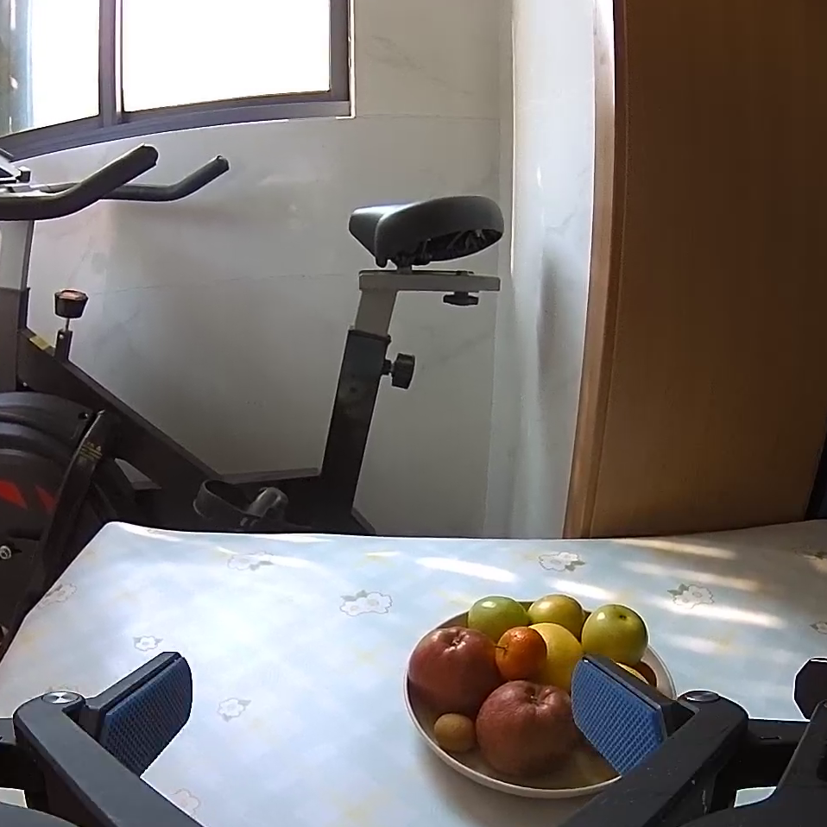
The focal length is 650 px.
- Given the black exercise bike @ (28, 479) and the green apple @ (614, 631), return the one farther from the camera.
- The black exercise bike.
- Looking at the red apple @ (451, 662), how wide is it?
- Roughly 5.9 centimetres.
